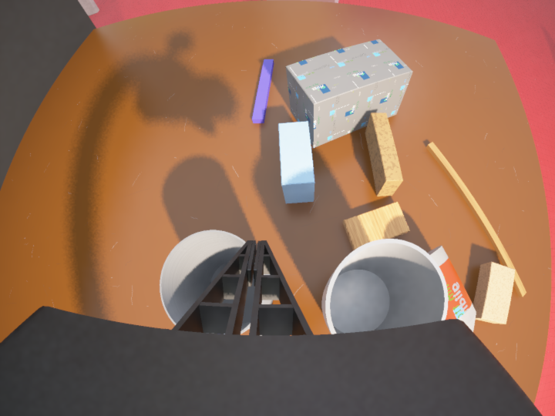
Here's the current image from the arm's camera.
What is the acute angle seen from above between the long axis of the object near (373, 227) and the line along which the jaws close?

17 deg

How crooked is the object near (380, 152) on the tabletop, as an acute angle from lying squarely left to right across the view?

89 deg

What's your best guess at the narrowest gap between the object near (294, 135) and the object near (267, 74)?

52mm

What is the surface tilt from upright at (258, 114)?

90 deg

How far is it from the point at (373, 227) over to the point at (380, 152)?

87mm

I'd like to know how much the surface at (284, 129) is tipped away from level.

0 deg

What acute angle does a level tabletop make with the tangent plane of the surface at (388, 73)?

2 deg

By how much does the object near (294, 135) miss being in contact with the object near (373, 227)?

43mm

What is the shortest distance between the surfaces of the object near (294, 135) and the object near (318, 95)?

5mm

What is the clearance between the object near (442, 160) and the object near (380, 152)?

67mm

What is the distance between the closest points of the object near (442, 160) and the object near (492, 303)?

6mm

